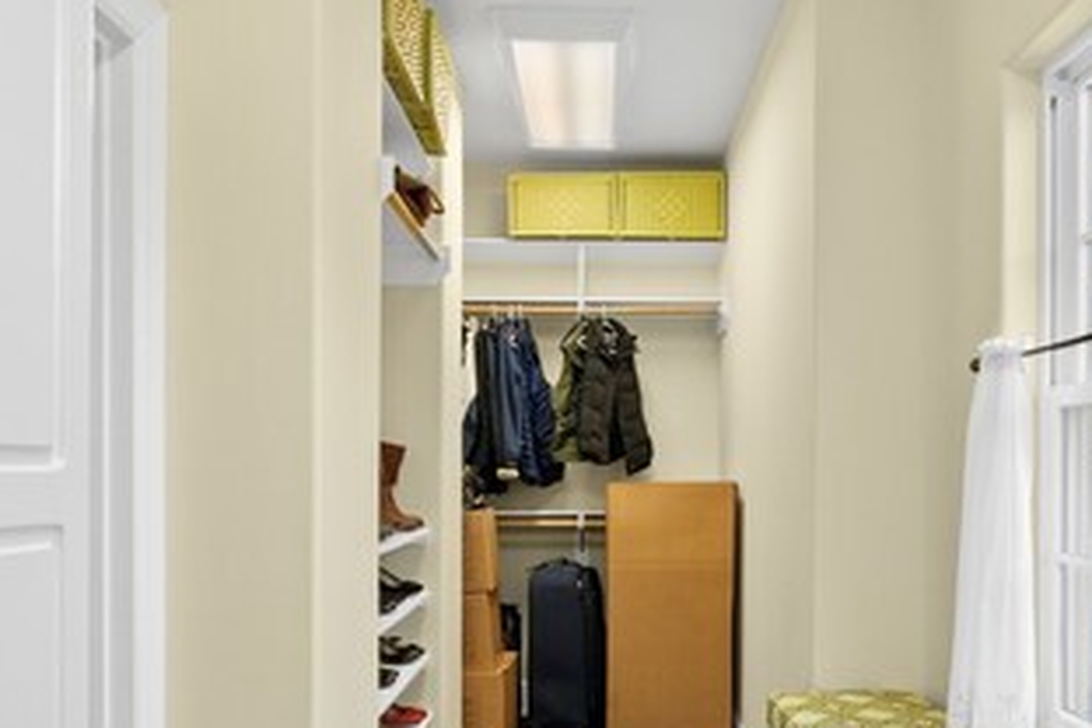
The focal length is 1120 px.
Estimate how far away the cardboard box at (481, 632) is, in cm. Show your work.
Endpoints: (484, 591), (491, 659)
Real span ≈ 26.5 cm
Apparent span = √((491 - 484)² + (659 - 591)²) = 68 px
Distance = focal length · real span / apparent span = 1120 · 26.5 / 68 = 436.5 cm
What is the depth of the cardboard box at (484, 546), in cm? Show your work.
Endpoints: (482, 506), (481, 594)
Real span ≈ 34.4 cm
Apparent span = √((482 - 481)² + (594 - 506)²) = 88 px
Distance = focal length · real span / apparent span = 1120 · 34.4 / 88 = 437.8 cm
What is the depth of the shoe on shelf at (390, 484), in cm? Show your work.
Endpoints: (384, 440), (402, 532)
Real span ≈ 28.0 cm
Apparent span = √((402 - 384)² + (532 - 440)²) = 94 px
Distance = focal length · real span / apparent span = 1120 · 28.0 / 94 = 333.6 cm
